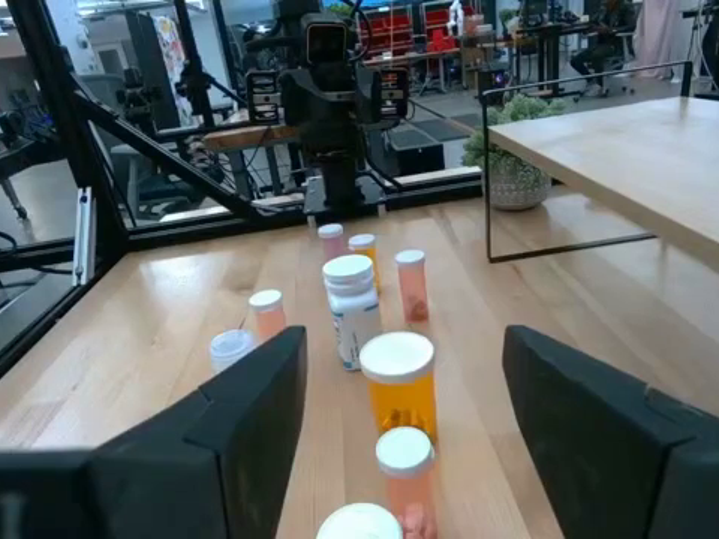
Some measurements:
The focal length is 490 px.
Sorting objects by depth in ascending order, with depth measured from the camera, which comes first, the white cap seen at (394, 352) or the pink bottle seen at (408, 259)? Answer: The white cap
If the pink bottle seen at (408, 259) were moved to exactly where the white cap seen at (394, 352) is, would it look bigger in the photo? Answer: Yes
